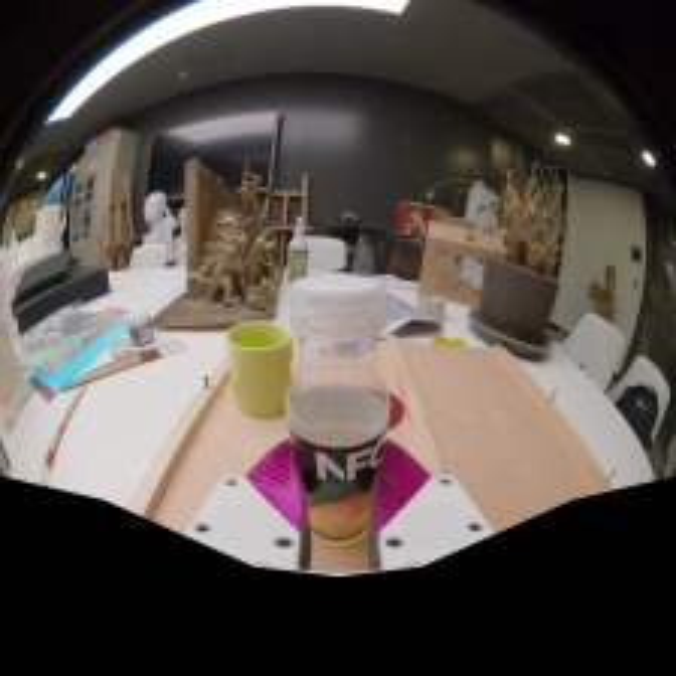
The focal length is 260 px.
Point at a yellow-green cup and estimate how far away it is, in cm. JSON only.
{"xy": [264, 366], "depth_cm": 27.3}
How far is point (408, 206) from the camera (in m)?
1.922
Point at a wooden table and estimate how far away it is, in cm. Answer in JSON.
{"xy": [499, 424], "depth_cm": 31.6}
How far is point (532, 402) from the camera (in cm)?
36.1
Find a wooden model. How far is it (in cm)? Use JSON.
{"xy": [233, 242], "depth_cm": 52.7}
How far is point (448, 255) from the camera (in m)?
0.827
